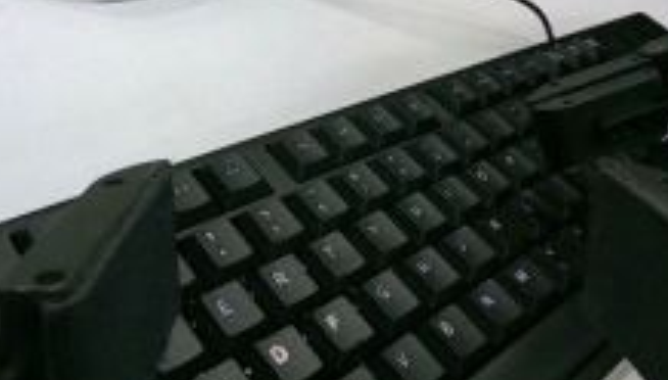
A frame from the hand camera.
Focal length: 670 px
Can you tell how far the surface at 372,142 is from the camera in inches? Reply in plain English.
Answer:
9.5 inches.
Check if the surface at 356,142 is closer to camera than the surface at 421,90. Answer yes or no.
Answer:
Yes
Of the surface at 16,179 and the surface at 219,53, is the latter farther from the camera? Answer yes or no.
Answer:
Yes
What's the range from the camera to the surface at 350,78 in inches? Reply in plain English.
Answer:
Roughly 12.0 inches.
Is the surface at 41,160 at less than 7 inches from the camera? Answer yes or no.
Answer:
No
Determine the distance from the surface at 16,179 to the surface at 350,78. (in inches) Reply in plain English.
Answer:
Straight line: 6.0 inches.
